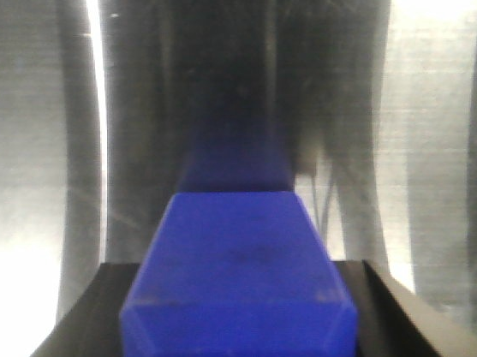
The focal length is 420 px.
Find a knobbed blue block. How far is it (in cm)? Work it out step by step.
Location: (240, 309)
Opposite edges: (129, 293), (348, 293)
Apparent size = 348 - 129 = 219 px
Physical size ≈ 3.7 cm
Distance = focal length * physical size / apparent size = 420 * 3.7 / 219 = 7.1 cm
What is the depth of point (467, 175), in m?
0.14
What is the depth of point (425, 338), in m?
0.07
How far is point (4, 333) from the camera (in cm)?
16.2
